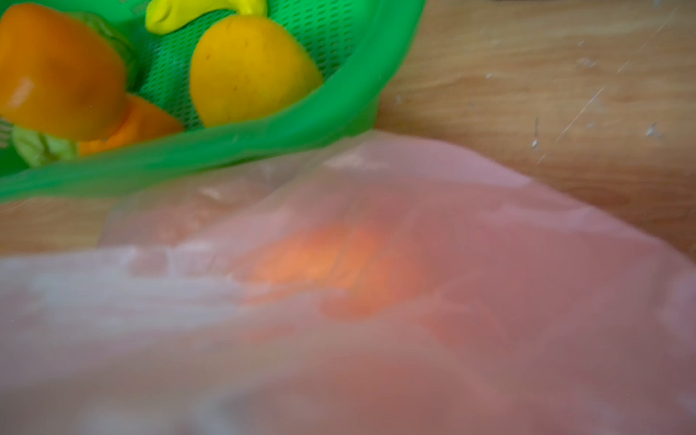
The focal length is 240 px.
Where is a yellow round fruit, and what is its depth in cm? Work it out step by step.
Pixel: (255, 71)
Edge pixels: (191, 95), (297, 42)
Apparent size = sqrt((297 - 191)^2 + (95 - 42)^2) = 119 px
Physical size: about 6.5 cm
Depth = focal length * physical size / apparent size = 240 * 6.5 / 119 = 13.1 cm
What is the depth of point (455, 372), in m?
0.104
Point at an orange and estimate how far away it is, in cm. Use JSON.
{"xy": [148, 123], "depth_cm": 19.4}
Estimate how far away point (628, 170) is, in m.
0.128
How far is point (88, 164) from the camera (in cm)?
11.1
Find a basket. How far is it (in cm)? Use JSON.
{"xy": [356, 56], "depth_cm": 8.0}
